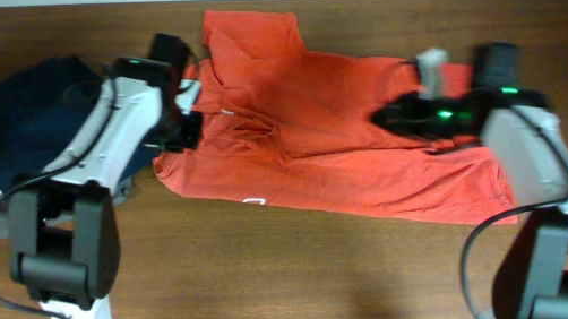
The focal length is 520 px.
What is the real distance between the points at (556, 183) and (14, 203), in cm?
51.8
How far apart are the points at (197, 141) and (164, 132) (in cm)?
6.1
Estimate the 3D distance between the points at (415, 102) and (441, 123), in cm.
4.8
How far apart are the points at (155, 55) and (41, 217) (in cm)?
28.6
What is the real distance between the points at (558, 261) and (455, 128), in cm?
30.4
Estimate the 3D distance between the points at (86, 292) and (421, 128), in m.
0.515
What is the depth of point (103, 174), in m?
0.511
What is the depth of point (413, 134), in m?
0.747
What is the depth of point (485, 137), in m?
0.628
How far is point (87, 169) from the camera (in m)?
0.512
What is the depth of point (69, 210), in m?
0.528
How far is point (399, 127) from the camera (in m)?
0.768
